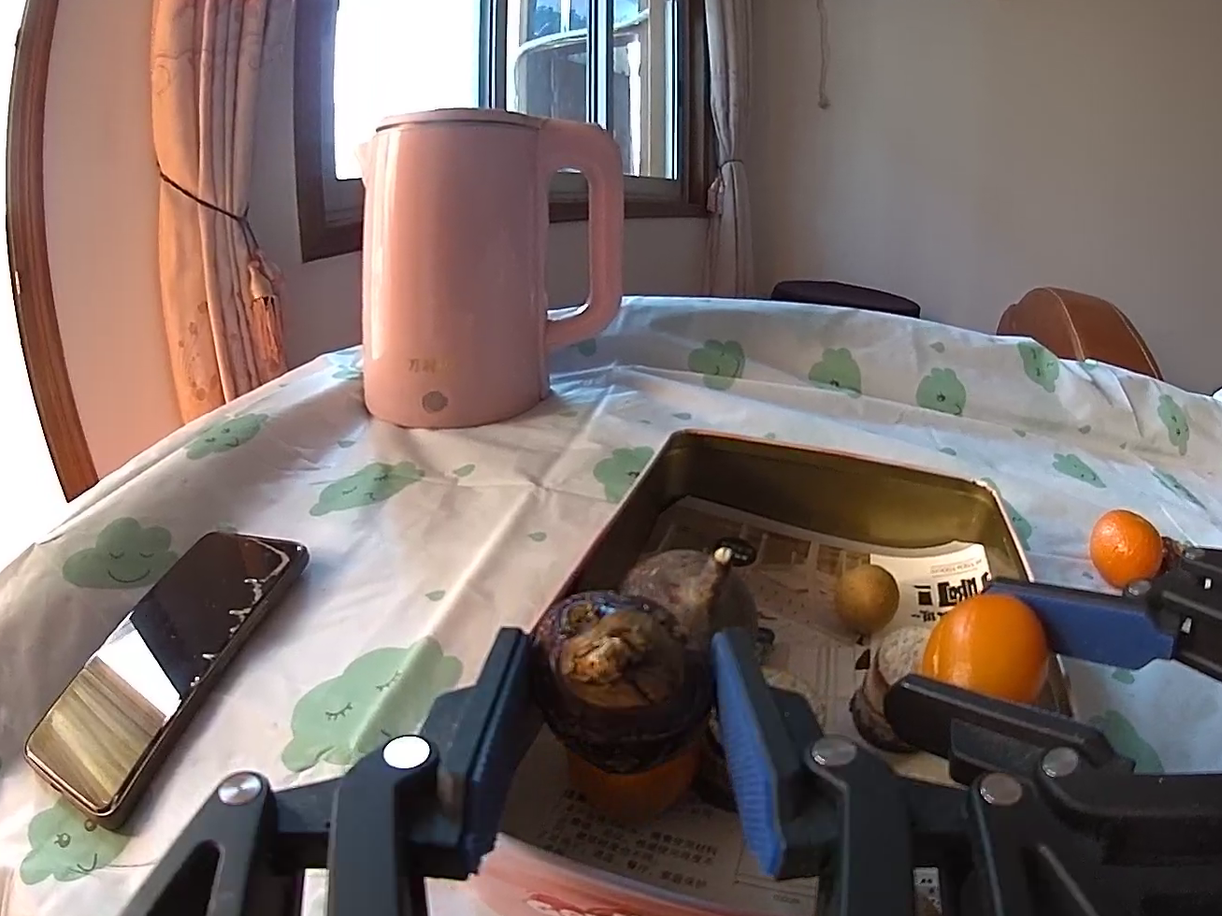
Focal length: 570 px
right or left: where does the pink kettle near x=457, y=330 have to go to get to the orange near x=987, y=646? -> right
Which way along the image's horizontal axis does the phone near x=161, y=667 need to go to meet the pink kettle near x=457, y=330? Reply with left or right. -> right
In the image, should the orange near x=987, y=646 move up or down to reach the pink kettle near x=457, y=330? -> up
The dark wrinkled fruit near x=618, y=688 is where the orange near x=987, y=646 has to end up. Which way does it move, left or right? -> left
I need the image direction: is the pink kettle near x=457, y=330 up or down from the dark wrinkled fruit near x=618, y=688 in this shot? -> up
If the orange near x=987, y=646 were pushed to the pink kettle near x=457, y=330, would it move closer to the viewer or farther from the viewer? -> farther
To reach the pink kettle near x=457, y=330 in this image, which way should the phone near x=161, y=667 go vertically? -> up
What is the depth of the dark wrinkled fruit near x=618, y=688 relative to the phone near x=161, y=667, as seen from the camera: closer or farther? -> closer
